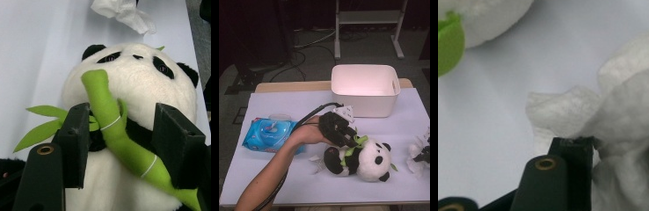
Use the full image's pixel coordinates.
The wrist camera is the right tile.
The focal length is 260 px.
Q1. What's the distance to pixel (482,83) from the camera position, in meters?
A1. 0.177 m

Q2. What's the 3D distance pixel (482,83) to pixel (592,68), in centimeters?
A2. 7.3 cm

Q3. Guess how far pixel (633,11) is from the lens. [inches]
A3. 6.0 in

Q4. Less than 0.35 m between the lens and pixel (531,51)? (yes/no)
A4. yes

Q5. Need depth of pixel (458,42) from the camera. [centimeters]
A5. 13.5 cm

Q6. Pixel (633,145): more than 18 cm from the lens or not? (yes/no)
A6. no

